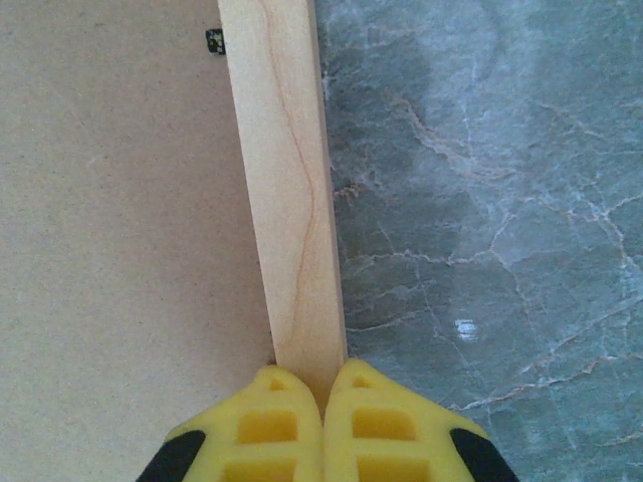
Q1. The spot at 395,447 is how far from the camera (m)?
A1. Around 0.059 metres.

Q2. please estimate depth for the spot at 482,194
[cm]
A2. Around 8.7 centimetres.

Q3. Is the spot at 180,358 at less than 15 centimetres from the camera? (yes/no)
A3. Yes.

